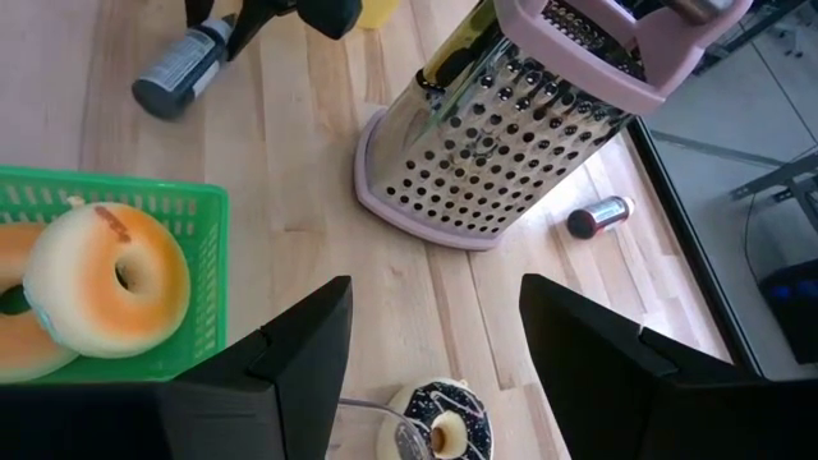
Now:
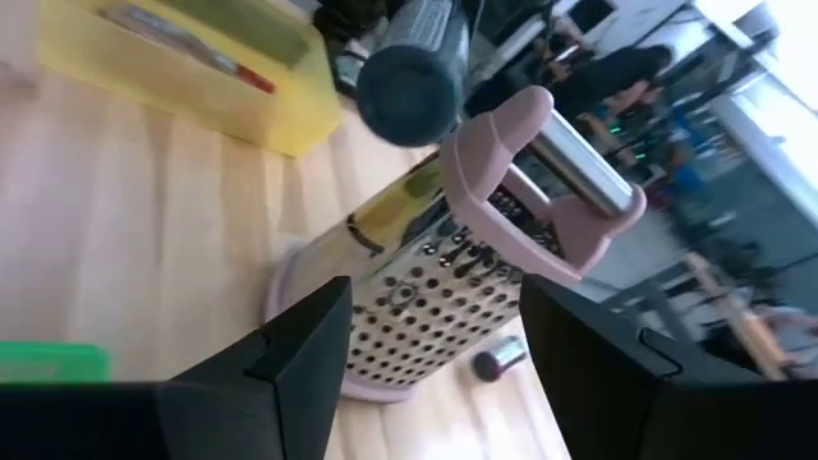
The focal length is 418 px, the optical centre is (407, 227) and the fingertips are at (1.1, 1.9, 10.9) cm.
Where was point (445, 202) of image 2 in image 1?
[499, 28]
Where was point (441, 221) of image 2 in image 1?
[500, 51]
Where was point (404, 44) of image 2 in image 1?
out of view
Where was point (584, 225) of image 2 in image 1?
[673, 38]
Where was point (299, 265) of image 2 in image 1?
[381, 128]
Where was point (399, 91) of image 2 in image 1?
out of view
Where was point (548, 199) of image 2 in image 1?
[634, 19]
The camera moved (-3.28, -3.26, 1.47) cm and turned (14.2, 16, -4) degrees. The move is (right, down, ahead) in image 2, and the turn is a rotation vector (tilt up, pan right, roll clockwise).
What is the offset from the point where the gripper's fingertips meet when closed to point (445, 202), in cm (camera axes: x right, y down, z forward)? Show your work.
Same point in image 1: (499, 28)
Lens distortion: small
With the camera's turn undone = (499, 28) rotated by (-14.2, -16, 4) degrees = (387, 149)
Parallax in x = 387 − 445 = -58 px
Pixels from centre = 387 − 407 = -20 px
Depth = (focal length × move right − pixels from centre × move ahead) ÷ parallax = (418 × (-3.28) − (-20) × 1.47) ÷ (-58) = (-1371.04 − (-29.4)) ÷ (-58) = -1341.64 ÷ (-58) = 23.1 cm
Right of the camera = (x − centre x) × depth ÷ focal length = (445 − 407) × 23.1 ÷ 418 = 2.1 cm
Down from the camera = (y − centre y) × depth ÷ focal length = (202 − 227) × 23.1 ÷ 418 = -1.4 cm
From the fingertips = (right, down, depth) − fingertips = (2.1, -1.4, 23.1) − (1.1, 1.9, 10.9) = (1.0, -3.3, 12.2) cm
Between the fingers? no
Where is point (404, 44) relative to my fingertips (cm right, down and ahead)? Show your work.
Same point in image 1: out of view, so can't triangulate
Depth ≈ 12.7 cm
Right of the camera = (x − centre x) × depth ÷ focal length = (404 − 407) × 12.7 ÷ 418 = -0.1 cm
Down from the camera = (y − centre y) × depth ÷ focal length = (44 − 227) × 12.7 ÷ 418 = -5.6 cm
From the fingertips = (right, down, depth) − fingertips = (-0.1, -5.6, 12.7) − (1.1, 1.9, 10.9) = (-1.2, -7.5, 1.8) cm
Between the fingers? no
